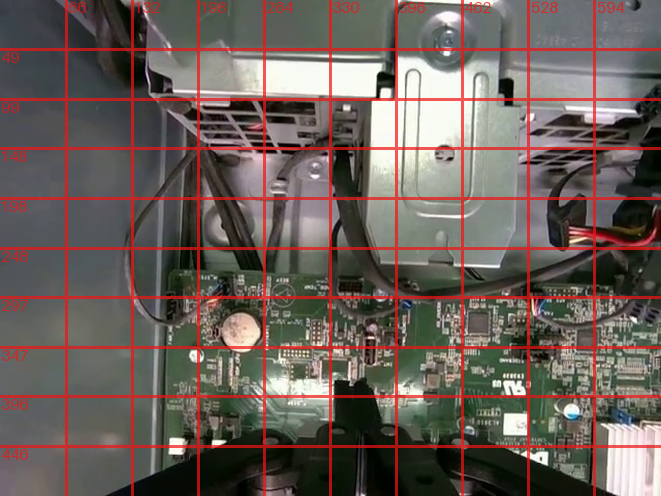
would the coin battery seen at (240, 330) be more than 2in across nope
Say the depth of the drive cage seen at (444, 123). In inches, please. That's 5.2in.
